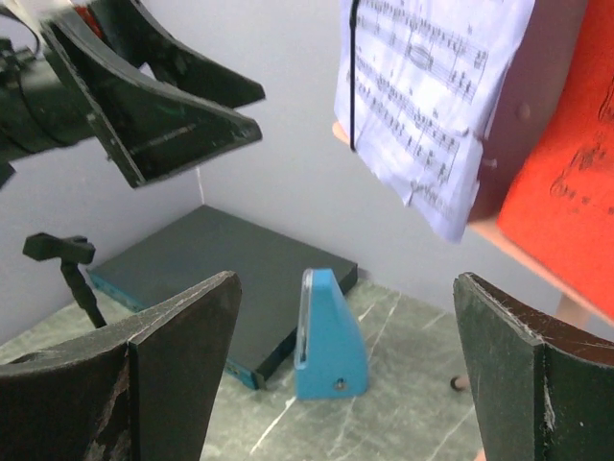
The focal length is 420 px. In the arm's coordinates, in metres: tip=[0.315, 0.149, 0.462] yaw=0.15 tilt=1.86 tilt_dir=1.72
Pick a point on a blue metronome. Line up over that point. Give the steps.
Blue metronome: at (330, 346)
Going straight down, the gripper lands: below the image
Offset right in the image ≈ -0.051 m
Offset up in the image ≈ 0.270 m
Image right, in the arm's axes = (cos(yaw), sin(yaw)) = (cos(0.15), sin(0.15)) = (0.989, 0.149)
Image up, in the arm's axes = (-sin(yaw), cos(yaw)) = (-0.149, 0.989)
Move = offset right · image right + offset up · image up = -0.051 · (0.989, 0.149) + 0.270 · (-0.149, 0.989) = (-0.091, 0.259) m
Goal = tip + move = (0.315, 0.149) + (-0.091, 0.259) = (0.224, 0.408) m
Distance to move = √((-0.091)² + 0.259²) = 0.275 m
Lined up before the move (within 0.02 m)? 0.275 ≥ 0.02, so no
